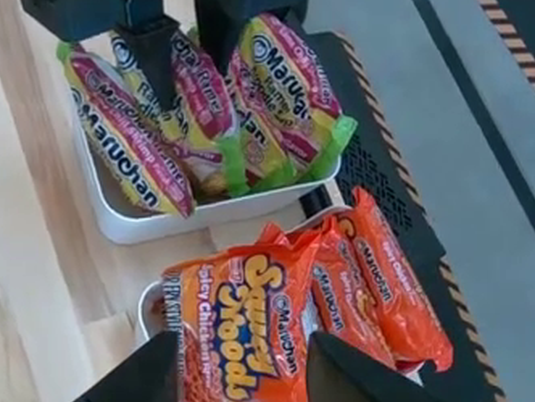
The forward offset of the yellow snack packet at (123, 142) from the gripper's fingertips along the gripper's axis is 253 mm.
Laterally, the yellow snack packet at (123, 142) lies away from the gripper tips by 59 mm to the left.
